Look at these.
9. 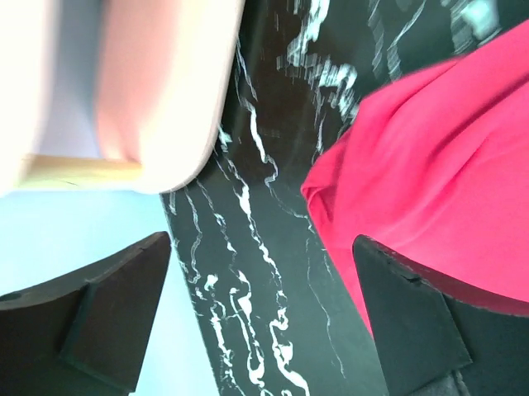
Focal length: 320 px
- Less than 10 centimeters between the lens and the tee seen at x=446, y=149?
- no
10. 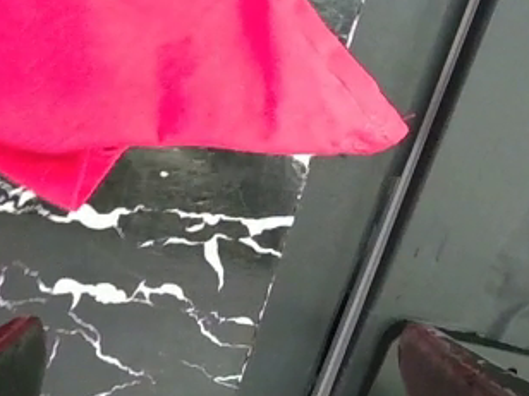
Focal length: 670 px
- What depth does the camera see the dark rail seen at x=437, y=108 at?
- 25.4 centimeters
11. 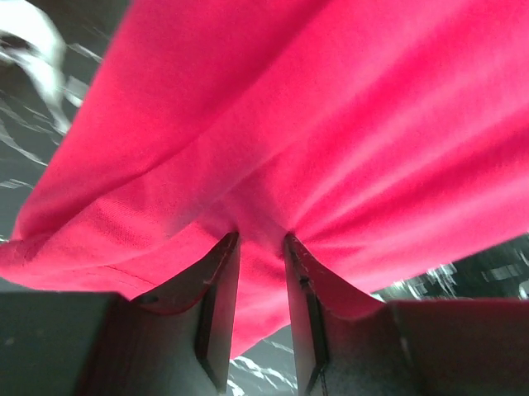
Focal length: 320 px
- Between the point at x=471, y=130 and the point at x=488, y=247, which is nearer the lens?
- the point at x=471, y=130
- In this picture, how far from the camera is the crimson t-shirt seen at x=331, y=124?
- 10.8 centimeters
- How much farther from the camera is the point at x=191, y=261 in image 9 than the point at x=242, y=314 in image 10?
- 9.4 centimeters
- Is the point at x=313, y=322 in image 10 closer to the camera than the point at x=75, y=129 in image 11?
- no
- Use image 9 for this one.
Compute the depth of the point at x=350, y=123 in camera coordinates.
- 27.6 centimeters
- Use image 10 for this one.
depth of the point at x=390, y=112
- 23.8 centimeters
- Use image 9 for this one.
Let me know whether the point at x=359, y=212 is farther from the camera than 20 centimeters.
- yes
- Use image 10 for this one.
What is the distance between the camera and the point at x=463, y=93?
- 24.8 centimeters
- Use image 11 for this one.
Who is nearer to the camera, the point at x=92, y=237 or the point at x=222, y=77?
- the point at x=222, y=77
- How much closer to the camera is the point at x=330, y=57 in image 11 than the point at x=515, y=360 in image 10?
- 19.0 centimeters
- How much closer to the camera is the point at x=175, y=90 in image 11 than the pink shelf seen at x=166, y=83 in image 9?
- 22.9 centimeters
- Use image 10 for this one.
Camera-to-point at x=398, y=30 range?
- 24.1 centimeters
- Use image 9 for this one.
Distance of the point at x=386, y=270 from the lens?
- 11.3 centimeters
